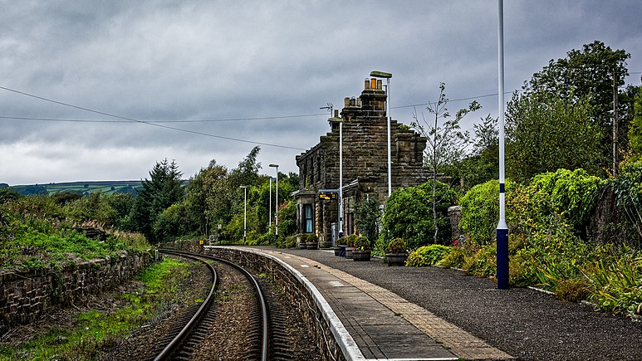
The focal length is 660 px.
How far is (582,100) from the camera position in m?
31.2

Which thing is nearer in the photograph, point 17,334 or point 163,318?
point 17,334

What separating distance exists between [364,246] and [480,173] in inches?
733

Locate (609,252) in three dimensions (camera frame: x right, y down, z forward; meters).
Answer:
(5.47, 1.37, 12.49)

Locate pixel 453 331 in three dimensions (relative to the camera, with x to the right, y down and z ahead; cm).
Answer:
(163, 186, 809)

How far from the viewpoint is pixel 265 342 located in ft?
35.2

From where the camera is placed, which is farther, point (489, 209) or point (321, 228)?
point (321, 228)

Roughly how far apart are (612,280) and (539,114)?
67.7 ft

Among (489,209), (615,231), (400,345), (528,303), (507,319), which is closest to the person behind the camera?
(400,345)

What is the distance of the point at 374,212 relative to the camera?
28558 mm

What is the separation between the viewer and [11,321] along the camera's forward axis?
11142 millimetres

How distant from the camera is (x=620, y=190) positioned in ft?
40.9

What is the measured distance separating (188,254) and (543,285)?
4306 centimetres

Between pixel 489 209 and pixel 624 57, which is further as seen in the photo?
pixel 624 57

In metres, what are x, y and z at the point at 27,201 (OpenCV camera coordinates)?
(-12.16, 0.86, 27.23)

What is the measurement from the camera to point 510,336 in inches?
307

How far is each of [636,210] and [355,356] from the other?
772 cm

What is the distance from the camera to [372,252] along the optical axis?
26652mm

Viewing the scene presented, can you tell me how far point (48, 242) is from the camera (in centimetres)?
1681

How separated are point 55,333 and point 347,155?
2862cm

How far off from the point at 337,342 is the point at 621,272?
4983mm

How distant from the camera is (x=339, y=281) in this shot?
14878 millimetres

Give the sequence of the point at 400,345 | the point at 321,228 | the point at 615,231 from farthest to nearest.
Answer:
the point at 321,228 → the point at 615,231 → the point at 400,345
